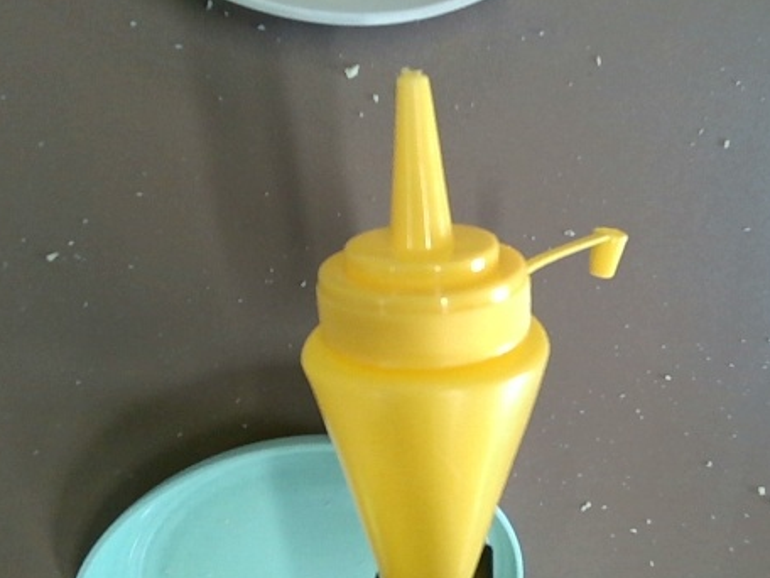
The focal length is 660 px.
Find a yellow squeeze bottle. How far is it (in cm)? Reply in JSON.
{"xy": [426, 352], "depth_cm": 11.0}
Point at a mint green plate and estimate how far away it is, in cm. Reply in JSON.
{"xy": [250, 541], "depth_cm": 29.9}
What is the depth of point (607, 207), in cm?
26.8
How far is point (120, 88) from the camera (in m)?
0.208
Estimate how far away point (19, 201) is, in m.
0.216
